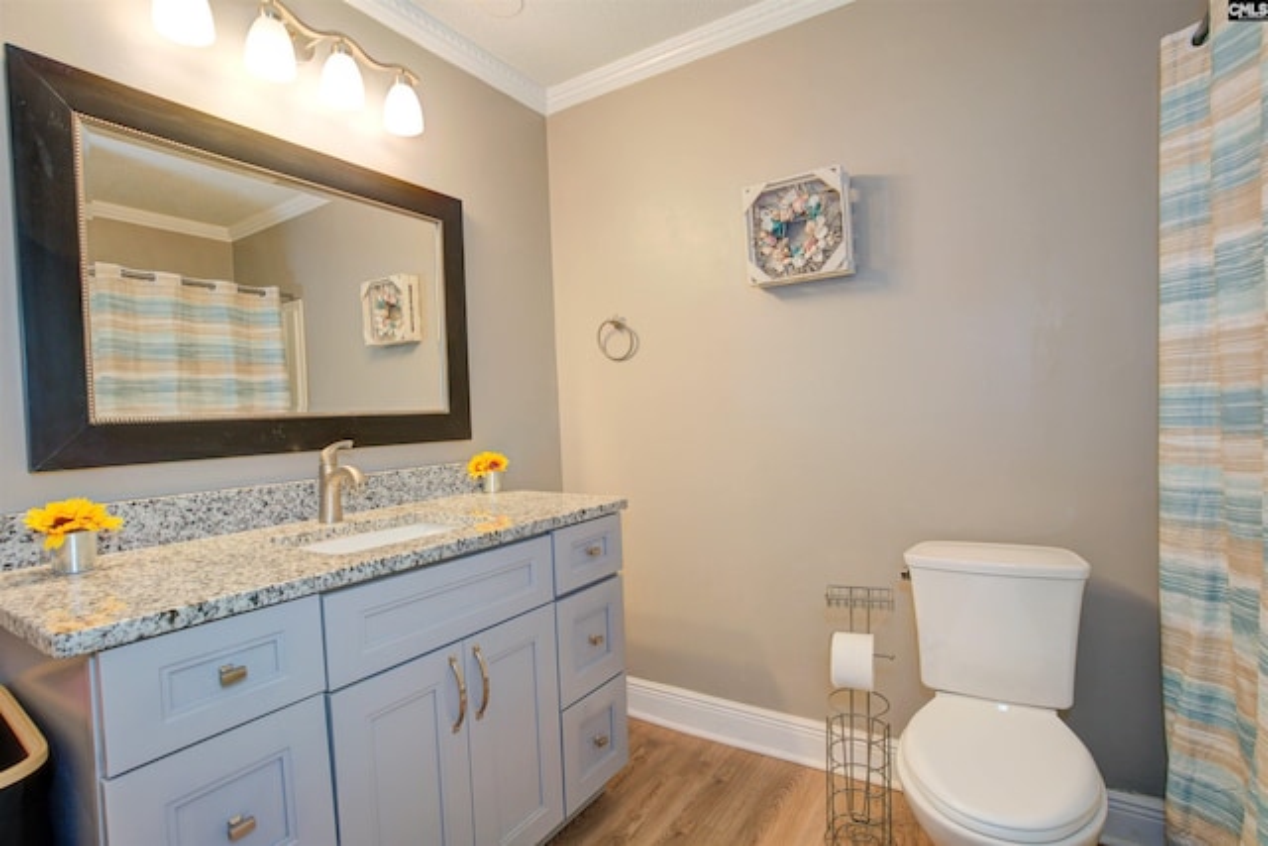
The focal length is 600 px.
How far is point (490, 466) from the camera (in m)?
1.994
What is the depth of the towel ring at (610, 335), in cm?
231.6
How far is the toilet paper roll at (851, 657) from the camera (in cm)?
157.1
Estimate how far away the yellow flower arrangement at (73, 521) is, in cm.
107.7
